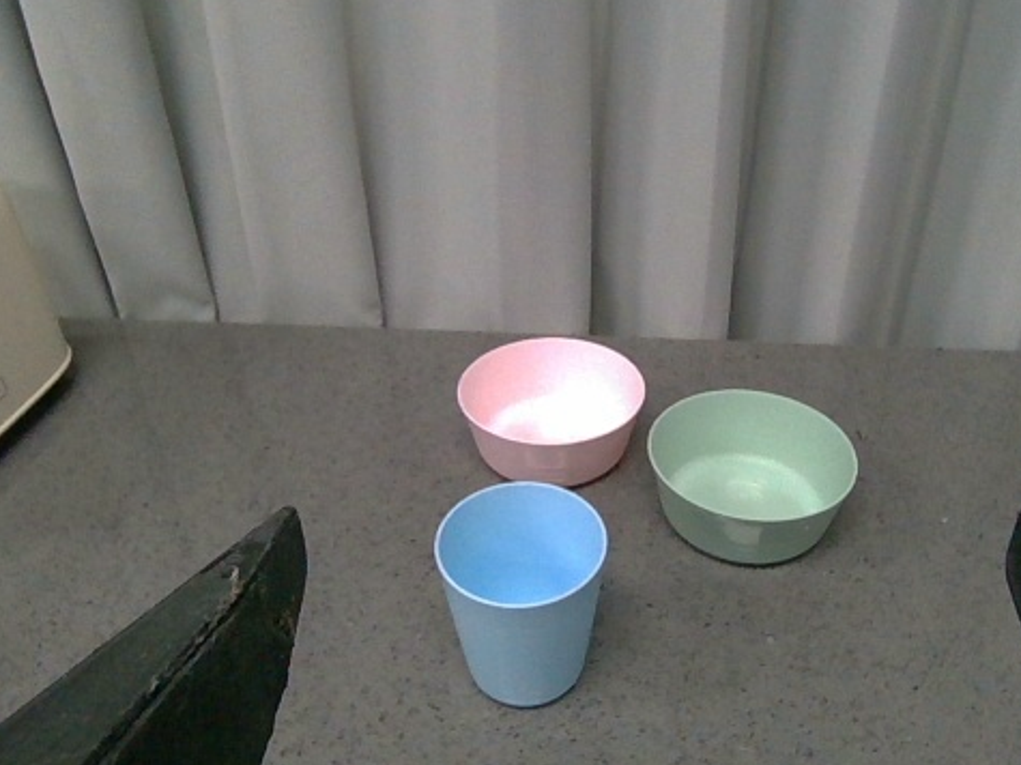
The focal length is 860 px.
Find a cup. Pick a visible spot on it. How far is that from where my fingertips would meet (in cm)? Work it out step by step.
Where the fingertips would meet: at (635, 531), depth ≈ 10.0 cm
Cup: at (516, 544), depth ≈ 42.8 cm
Ahead = object depth − fingertip depth = 42.8 − 10.0 = 32.8 cm
Right of the fingertips ≈ -3.4 cm
Down from the fingertips ≈ 8.0 cm
Total distance = √(ahead² + right² + down²) = √(32.8² + (-3.4)² + 8.0²) = 33.9 cm
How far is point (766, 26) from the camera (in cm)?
60.3
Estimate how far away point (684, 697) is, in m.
0.408
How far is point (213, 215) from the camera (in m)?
0.685
